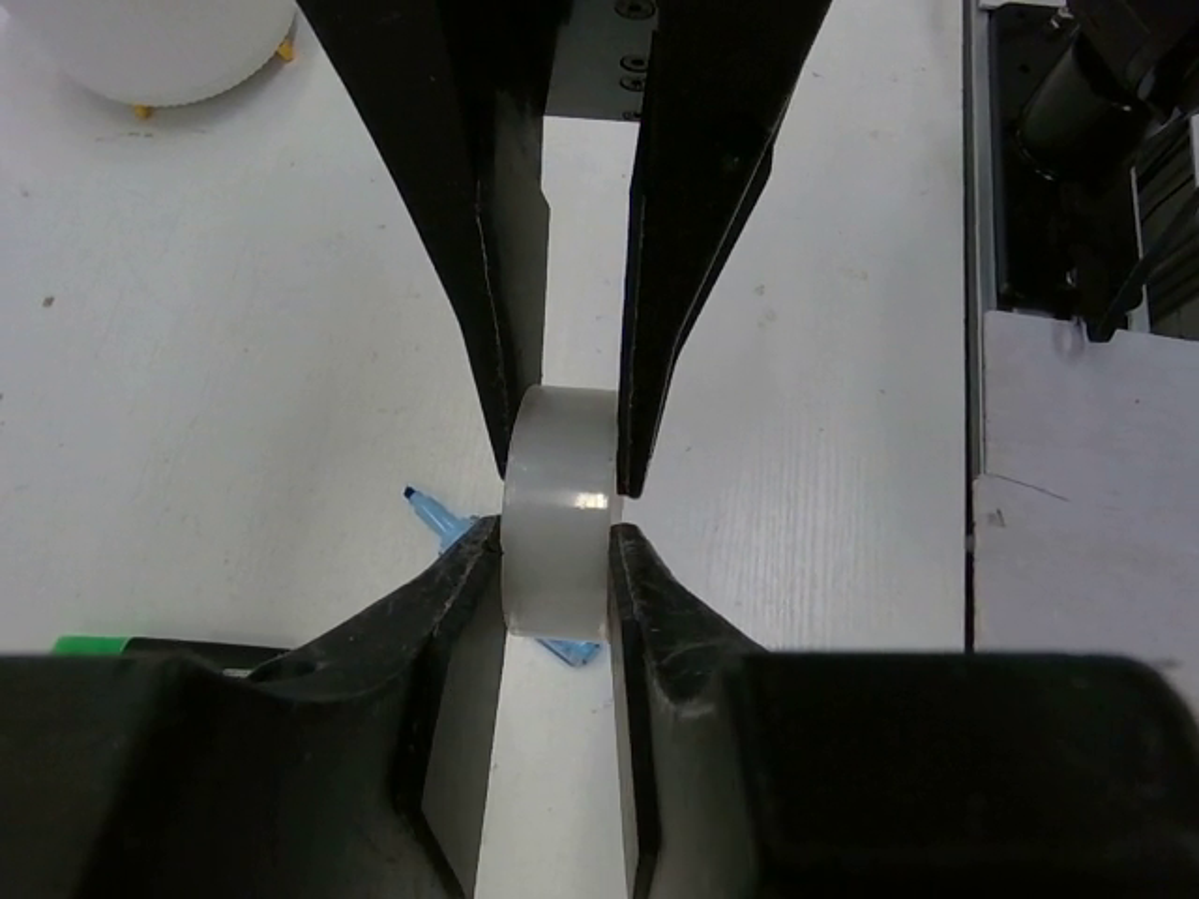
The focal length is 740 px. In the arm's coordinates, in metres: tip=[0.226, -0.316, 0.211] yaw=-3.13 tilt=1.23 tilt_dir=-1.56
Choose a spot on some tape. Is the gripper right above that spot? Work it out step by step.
Tape: at (559, 486)
Going straight down, the gripper lands at: (558, 539)
Offset right in the image ~ 0.001 m
Offset up in the image ~ 0.006 m
Image right, in the arm's axes = (cos(yaw), sin(yaw)) = (cos(-3.13), sin(-3.13)) = (-1.000, -0.012)
Image up, in the arm's axes = (-sin(yaw), cos(yaw)) = (0.012, -1.000)
Move = offset right * image right + offset up * image up = 0.001 * (-1.000, -0.012) + 0.006 * (0.012, -1.000) = (-0.001, -0.006) m
Goal = tip + move = (0.226, -0.316) + (-0.001, -0.006) = (0.225, -0.322) m
Distance to move = sqrt((-0.001)**2 + (-0.006)**2) = 0.006 m
Lined up (within 0.02 m)? 0.006 < 0.02, so yes
